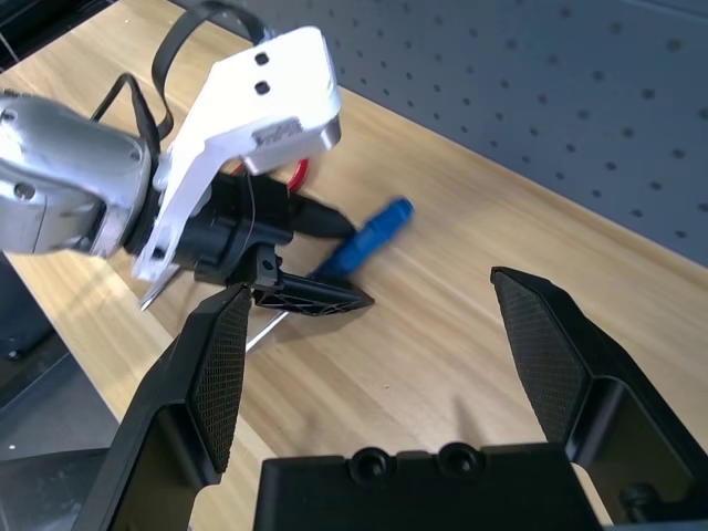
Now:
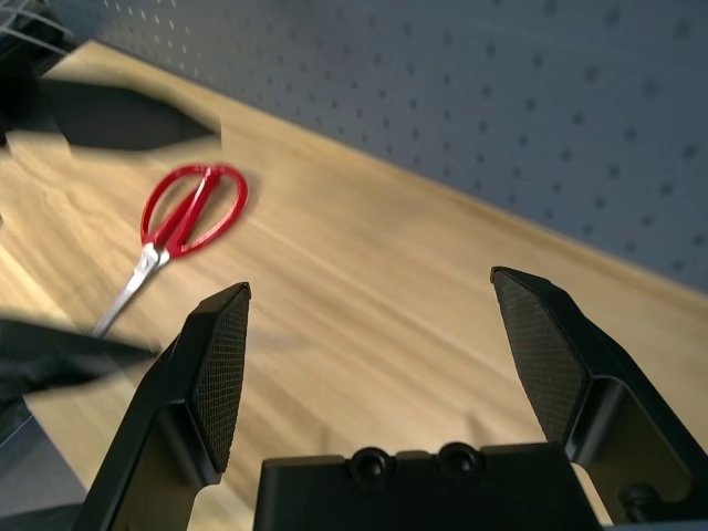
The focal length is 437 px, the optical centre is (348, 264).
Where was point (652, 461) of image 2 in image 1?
on the gripper
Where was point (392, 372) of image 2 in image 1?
[482, 370]
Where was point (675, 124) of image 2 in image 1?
out of view
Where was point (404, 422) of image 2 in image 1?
[494, 426]
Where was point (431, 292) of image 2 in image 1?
hidden
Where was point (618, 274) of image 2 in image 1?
out of view
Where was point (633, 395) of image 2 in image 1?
on the gripper
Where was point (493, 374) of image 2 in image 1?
hidden
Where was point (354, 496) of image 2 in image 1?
on the gripper
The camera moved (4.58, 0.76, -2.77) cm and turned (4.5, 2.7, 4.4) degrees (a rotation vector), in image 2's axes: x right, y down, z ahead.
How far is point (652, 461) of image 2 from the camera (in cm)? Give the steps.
In image 1: it moves with the camera, so can't triangulate
Depth ≈ 7.0 cm
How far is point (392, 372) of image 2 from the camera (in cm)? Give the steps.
In image 1: (482, 370)
Lens distortion: small
Without the rotation = (482, 370) rotated by (-4.5, -2.7, -4.4) degrees = (471, 395)
Shift in x = 471 - 392 = 79 px
Pixels from centre = 471 - 348 = 123 px
Depth = (focal length * move right - pixels from centre * move ahead) / shift = (437 * 4.58 - 123 * (-2.77)) / 79 = (2001.46 - (-340.71)) / 79 = 2342.17 / 79 = 29.6 cm
